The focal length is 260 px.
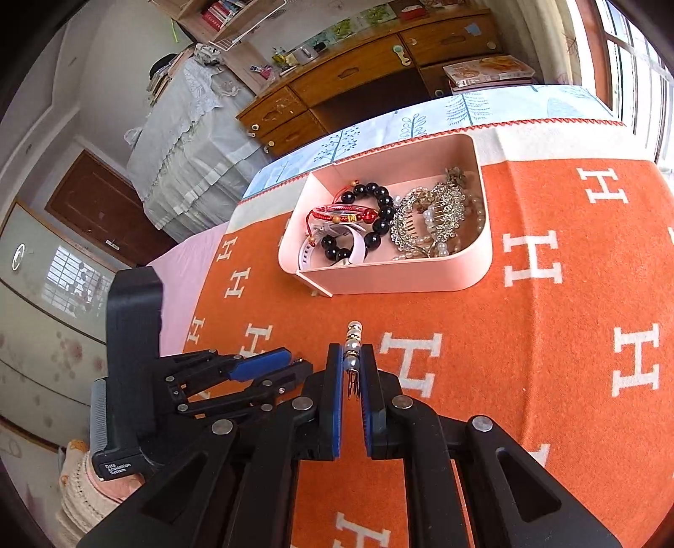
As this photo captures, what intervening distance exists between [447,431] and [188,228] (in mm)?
2664

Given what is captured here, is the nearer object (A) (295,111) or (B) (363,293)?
(B) (363,293)

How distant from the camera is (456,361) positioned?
19.2cm

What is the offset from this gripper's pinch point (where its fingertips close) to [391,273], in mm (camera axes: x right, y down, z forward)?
(34, -48, 85)

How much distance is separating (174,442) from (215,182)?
1.847 metres

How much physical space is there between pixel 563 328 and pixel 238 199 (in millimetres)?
1933

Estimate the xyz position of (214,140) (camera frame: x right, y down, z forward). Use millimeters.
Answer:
(-820, -897, 1247)

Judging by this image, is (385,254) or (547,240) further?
(385,254)

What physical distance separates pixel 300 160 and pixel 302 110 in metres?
0.922

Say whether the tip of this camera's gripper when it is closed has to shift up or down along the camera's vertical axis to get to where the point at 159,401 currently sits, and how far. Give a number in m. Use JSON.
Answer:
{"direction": "down", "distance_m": 0.036}

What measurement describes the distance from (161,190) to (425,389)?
2542mm

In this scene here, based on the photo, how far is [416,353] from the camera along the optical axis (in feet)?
0.699

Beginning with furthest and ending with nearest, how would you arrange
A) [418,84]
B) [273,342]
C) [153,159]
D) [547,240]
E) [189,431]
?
[153,159] > [418,84] > [273,342] > [547,240] > [189,431]

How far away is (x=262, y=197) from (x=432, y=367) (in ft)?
1.572

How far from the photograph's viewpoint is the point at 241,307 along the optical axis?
0.383m

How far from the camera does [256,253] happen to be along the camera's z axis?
1.389ft

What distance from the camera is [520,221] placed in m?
0.205

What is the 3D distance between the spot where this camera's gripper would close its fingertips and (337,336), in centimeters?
13.8

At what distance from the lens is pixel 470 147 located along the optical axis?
0.220 metres

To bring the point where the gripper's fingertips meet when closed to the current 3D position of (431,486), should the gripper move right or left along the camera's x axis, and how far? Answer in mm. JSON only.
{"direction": "right", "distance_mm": 16}

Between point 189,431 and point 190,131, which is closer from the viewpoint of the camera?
point 189,431

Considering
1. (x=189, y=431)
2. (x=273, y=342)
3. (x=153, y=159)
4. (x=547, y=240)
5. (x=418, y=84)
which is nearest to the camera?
(x=189, y=431)

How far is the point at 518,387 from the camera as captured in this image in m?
0.154

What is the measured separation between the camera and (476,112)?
0.304 meters

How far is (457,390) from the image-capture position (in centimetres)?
18.1

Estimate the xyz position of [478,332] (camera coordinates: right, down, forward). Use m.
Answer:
(0.106, 0.037, 0.191)

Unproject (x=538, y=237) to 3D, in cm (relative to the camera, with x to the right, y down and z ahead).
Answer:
(17.5, -4.6, 18.8)
